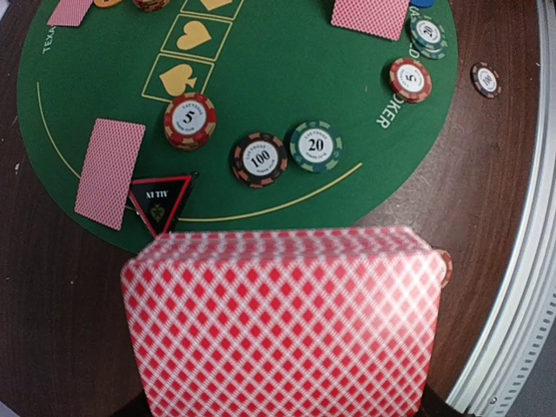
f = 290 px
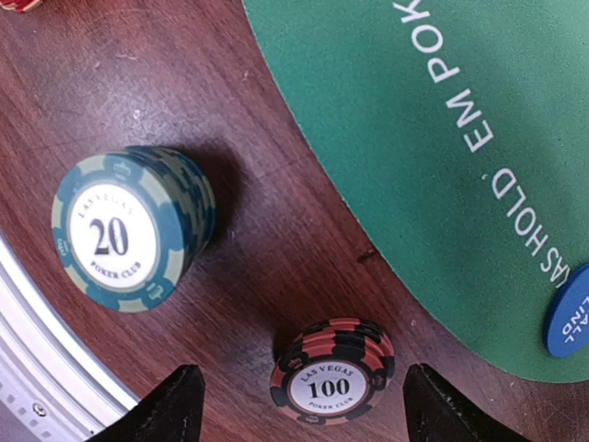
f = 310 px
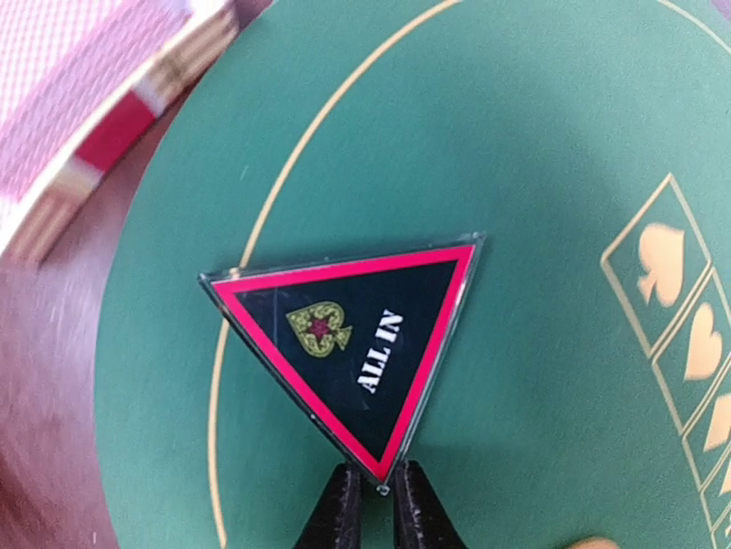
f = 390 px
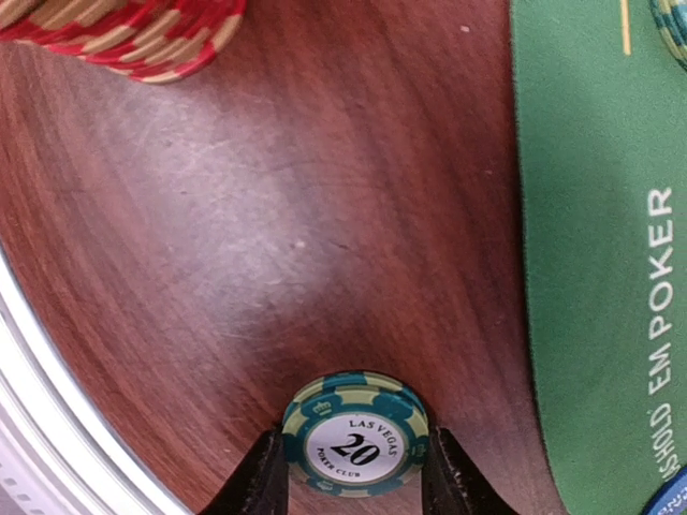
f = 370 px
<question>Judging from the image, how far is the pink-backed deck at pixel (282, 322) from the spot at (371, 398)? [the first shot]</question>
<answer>Roughly 29 mm</answer>
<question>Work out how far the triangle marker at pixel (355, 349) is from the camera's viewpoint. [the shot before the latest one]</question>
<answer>Roughly 91 mm</answer>
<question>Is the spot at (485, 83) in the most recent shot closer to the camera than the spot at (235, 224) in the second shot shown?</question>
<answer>Yes</answer>
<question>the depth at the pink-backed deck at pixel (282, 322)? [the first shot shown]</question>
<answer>Roughly 52 mm</answer>
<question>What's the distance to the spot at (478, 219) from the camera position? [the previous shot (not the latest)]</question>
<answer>Roughly 102 mm</answer>
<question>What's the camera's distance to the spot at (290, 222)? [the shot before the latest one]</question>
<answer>Roughly 95 mm</answer>
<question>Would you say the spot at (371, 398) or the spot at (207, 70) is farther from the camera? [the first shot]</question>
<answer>The spot at (207, 70)</answer>
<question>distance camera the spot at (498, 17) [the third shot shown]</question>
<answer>Roughly 107 mm</answer>
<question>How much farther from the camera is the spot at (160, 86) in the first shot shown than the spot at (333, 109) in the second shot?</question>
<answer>134 mm</answer>
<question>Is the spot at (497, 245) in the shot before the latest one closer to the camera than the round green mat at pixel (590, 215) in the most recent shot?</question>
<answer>No</answer>
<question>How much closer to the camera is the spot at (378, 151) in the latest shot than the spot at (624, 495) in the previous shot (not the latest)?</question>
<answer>30 mm</answer>
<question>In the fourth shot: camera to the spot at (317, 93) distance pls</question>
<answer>Roughly 74 mm</answer>
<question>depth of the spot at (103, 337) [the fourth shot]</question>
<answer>Roughly 88 mm</answer>
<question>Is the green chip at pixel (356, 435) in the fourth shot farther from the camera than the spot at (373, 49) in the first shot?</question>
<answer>No</answer>
